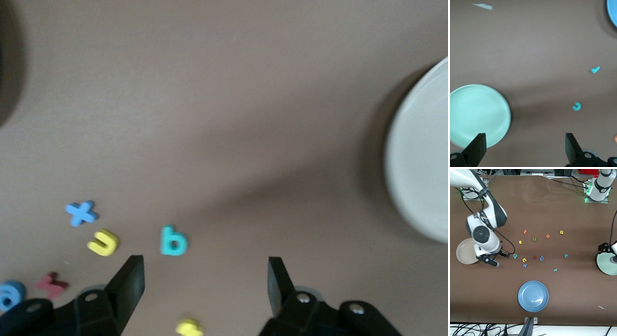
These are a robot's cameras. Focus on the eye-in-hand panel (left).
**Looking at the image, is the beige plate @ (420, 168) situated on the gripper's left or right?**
right

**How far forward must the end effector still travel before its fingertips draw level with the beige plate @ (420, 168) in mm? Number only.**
117

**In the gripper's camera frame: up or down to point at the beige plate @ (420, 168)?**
up

